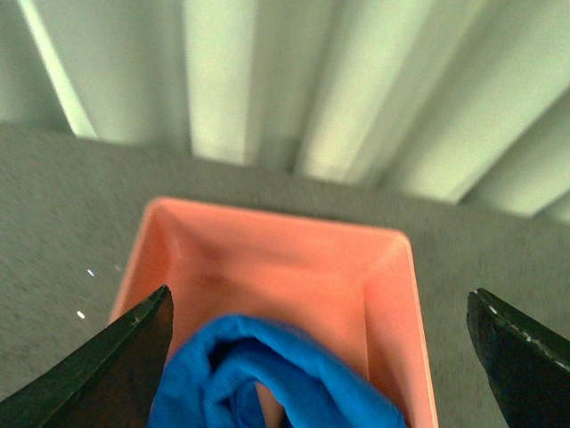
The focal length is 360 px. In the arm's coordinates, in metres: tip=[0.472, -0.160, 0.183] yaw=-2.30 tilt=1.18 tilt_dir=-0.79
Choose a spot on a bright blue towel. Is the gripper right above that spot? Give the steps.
Bright blue towel: at (267, 374)
Spot straight below the gripper: (248, 418)
Gap right in the image ≈ 0.010 m
Gap up in the image ≈ 0.025 m
Image right, in the arm's axes = (cos(yaw), sin(yaw)) = (cos(-2.30), sin(-2.30)) = (-0.666, -0.746)
Image up, in the arm's axes = (-sin(yaw), cos(yaw)) = (0.746, -0.666)
Move = gap right × image right + gap up × image up = 0.010 × (-0.666, -0.746) + 0.025 × (0.746, -0.666) = (0.012, -0.024) m
Target = tip + move = (0.472, -0.160) + (0.012, -0.024) = (0.484, -0.184) m
Distance to move = √(0.012² + (-0.024)²) = 0.027 m
Lined up (within 0.02 m)? 0.027 ≥ 0.02, so no
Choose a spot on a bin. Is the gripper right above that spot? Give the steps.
Bin: at (294, 259)
Spot straight below the gripper: (248, 418)
Gap right in the image ≈ 0.040 m
Gap up in the image ≈ 0.162 m
Image right, in the arm's axes = (cos(yaw), sin(yaw)) = (cos(-2.30), sin(-2.30)) = (-0.666, -0.746)
Image up, in the arm's axes = (-sin(yaw), cos(yaw)) = (0.746, -0.666)
Move = gap right × image right + gap up × image up = 0.040 × (-0.666, -0.746) + 0.162 × (0.746, -0.666) = (0.094, -0.138) m
Target = tip + move = (0.472, -0.160) + (0.094, -0.138) = (0.566, -0.298) m
Distance to move = √(0.094² + (-0.138)²) = 0.167 m
Lined up (within 0.02 m)? 0.167 ≥ 0.02, so no
